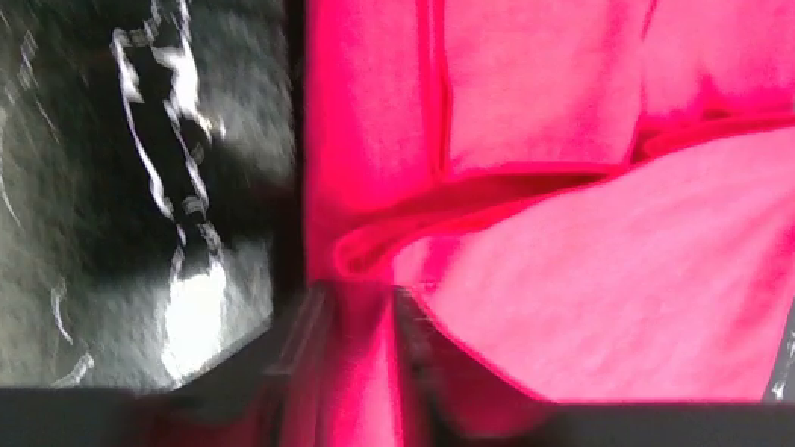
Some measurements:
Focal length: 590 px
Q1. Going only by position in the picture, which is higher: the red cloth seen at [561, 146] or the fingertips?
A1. the red cloth seen at [561, 146]

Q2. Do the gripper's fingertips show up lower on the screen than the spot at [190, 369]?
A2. no

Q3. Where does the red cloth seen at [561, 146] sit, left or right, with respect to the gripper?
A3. right

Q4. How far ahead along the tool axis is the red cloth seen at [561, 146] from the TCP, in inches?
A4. about 2.1 in

